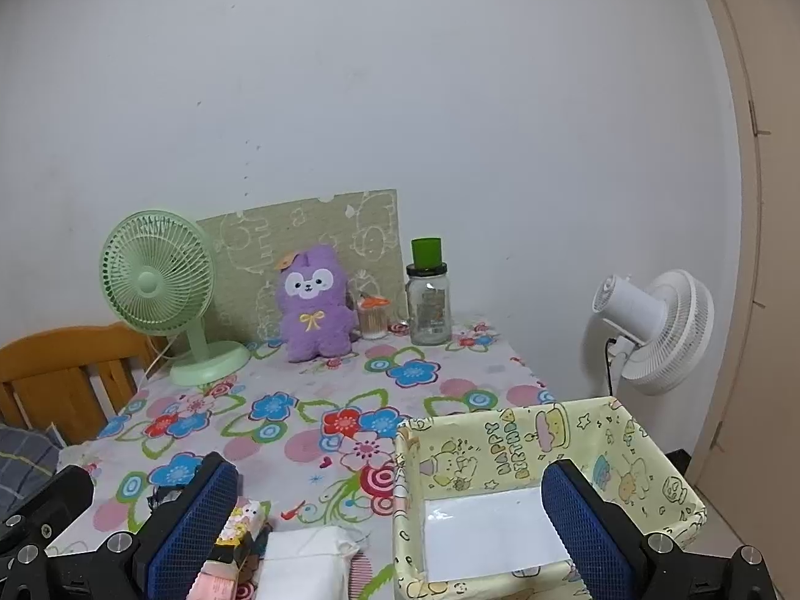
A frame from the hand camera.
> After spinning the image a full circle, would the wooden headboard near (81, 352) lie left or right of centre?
left
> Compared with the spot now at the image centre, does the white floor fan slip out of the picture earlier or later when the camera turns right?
later
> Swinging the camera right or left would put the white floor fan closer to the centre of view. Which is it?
right
